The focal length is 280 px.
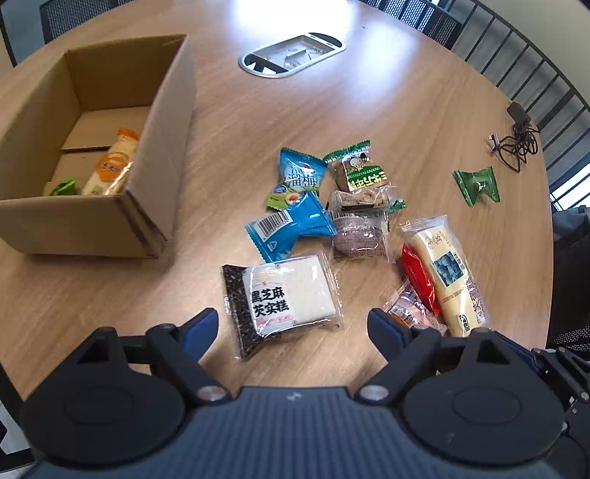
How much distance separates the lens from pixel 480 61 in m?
1.050

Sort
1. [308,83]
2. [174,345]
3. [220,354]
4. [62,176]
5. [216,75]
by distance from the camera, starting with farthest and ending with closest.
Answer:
1. [308,83]
2. [216,75]
3. [62,176]
4. [220,354]
5. [174,345]

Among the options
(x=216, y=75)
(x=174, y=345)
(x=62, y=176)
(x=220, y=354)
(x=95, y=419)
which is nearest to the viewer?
(x=95, y=419)

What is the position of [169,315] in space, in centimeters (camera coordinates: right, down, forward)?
(-9.6, 5.8, 19.2)

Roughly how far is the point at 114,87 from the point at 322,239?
11.33 inches

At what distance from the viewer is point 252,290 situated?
192 mm

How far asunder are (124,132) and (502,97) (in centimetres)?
93.2

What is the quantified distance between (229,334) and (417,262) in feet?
0.561

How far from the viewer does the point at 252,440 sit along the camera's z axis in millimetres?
44

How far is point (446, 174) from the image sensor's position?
1.088ft

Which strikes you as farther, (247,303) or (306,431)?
(247,303)

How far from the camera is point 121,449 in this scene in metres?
0.034

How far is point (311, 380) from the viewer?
7.64 inches

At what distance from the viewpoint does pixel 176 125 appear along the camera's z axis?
0.197m

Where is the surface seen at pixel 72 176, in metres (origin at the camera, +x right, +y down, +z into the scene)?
(-0.228, -0.066, 0.212)

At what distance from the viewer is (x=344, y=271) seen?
24.0 cm

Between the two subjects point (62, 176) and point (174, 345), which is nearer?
point (174, 345)

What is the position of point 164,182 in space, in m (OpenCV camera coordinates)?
(-0.092, -0.041, 0.178)

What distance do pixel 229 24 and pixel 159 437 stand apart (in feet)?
1.948

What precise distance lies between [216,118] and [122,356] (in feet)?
0.919

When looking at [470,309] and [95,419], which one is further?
[470,309]

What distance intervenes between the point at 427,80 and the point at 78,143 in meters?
0.603

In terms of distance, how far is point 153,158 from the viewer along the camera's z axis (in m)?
0.153
